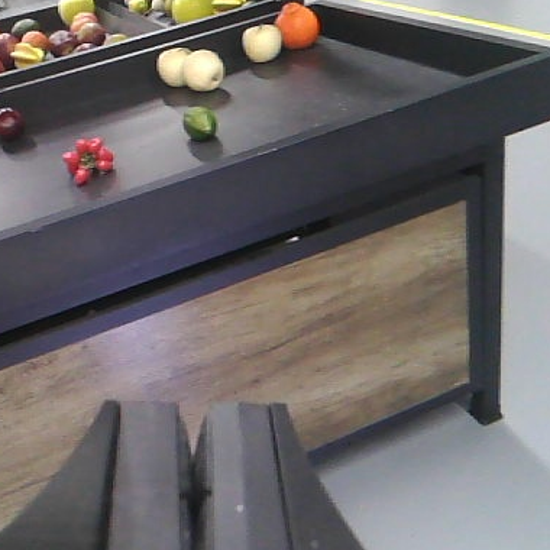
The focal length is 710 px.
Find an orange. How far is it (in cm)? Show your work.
Position in the image: (300, 25)
Opposite edges: (288, 2), (307, 47)
Apparent size = √((307 - 288)² + (47 - 2)²) = 49 px
Physical size ≈ 10.0 cm
Depth = focal length × physical size / apparent size = 710 × 10.0 / 49 = 144.9 cm
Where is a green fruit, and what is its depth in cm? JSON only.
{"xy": [200, 122], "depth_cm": 117.4}
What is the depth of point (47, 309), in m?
0.98
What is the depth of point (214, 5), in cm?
187.8
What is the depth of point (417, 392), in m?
1.34
